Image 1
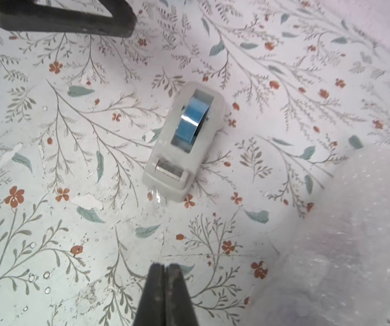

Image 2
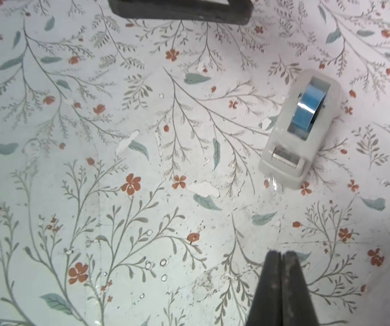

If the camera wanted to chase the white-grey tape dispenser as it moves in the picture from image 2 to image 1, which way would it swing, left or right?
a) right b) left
b) left
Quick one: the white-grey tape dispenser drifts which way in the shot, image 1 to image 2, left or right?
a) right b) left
a) right
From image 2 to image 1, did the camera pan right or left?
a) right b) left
a) right
